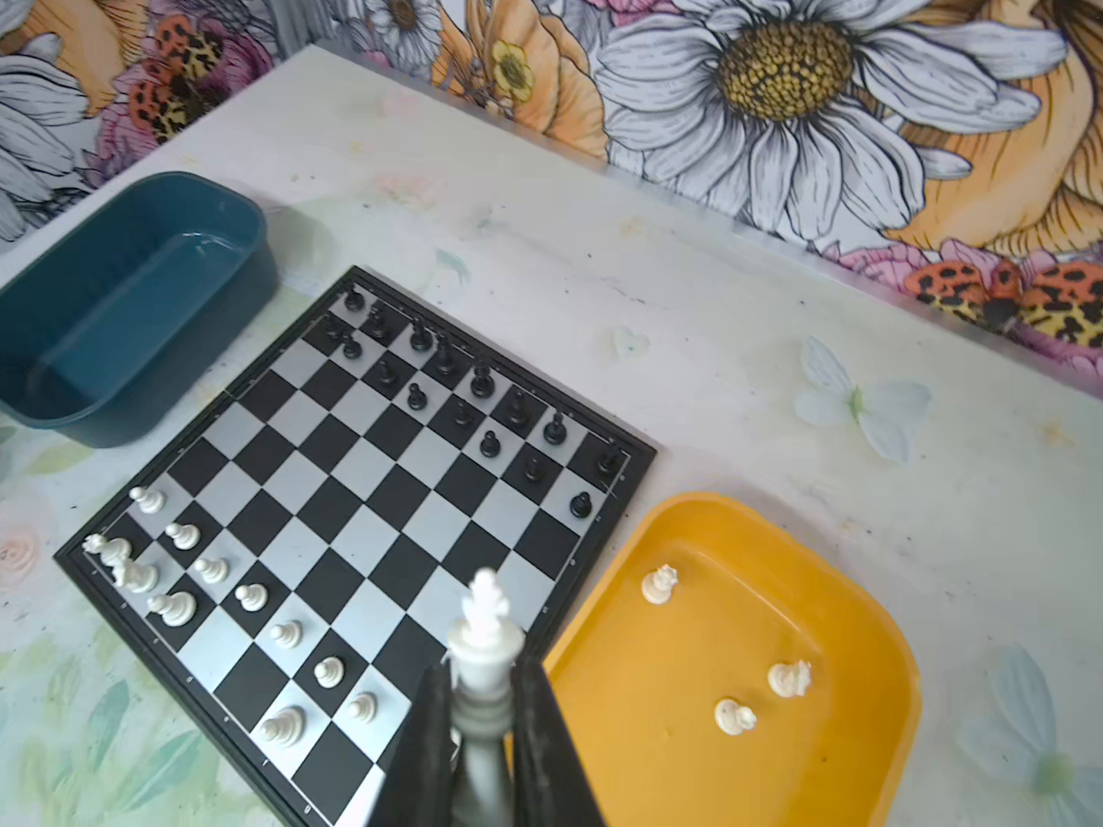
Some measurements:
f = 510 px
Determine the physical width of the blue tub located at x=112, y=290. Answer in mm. 178 mm
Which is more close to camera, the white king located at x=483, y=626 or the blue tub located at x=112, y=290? the white king
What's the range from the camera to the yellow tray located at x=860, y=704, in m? 0.302 m
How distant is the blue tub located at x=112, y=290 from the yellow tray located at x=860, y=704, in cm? 67.3 cm
